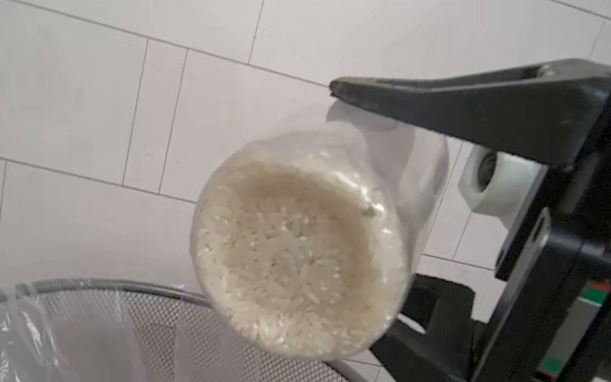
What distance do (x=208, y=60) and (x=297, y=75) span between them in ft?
0.291

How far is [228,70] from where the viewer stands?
510mm

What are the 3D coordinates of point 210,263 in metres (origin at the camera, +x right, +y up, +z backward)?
(-0.029, -0.020, -0.148)

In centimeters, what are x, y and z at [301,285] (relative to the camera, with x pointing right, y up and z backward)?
(-0.2, -2.5, -14.4)

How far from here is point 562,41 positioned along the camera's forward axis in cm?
60.6

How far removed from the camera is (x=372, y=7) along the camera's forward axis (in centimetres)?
54.0

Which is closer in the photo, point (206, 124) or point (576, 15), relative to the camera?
point (206, 124)

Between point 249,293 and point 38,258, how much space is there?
16.65 inches

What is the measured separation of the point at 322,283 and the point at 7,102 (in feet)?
1.416

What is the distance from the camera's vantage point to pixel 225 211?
144 mm

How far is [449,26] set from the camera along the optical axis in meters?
0.567

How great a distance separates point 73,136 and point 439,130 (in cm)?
40.0

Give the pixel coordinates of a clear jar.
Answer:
(302, 251)

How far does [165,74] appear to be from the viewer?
1.612ft

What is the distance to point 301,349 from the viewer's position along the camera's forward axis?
148 mm

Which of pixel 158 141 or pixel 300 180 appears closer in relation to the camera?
pixel 300 180

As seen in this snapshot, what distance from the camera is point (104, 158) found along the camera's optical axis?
1.594 feet
